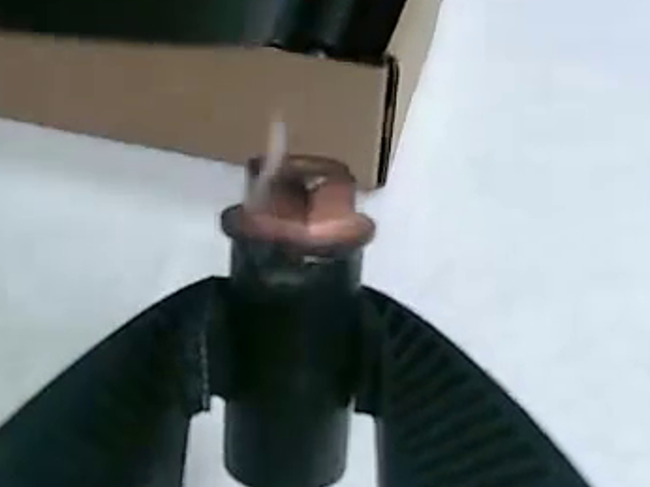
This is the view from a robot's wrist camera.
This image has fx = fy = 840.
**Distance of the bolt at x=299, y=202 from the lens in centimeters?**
11.4cm

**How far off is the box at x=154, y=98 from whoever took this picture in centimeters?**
26.6cm

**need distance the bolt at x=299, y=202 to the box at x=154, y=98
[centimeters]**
16.5cm

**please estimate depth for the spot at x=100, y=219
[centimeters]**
26.4cm

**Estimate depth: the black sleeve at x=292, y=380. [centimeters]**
12.2cm

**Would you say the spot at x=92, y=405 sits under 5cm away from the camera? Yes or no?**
no

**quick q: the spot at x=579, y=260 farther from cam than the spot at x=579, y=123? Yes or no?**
no

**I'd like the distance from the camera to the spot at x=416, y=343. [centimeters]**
12.0cm

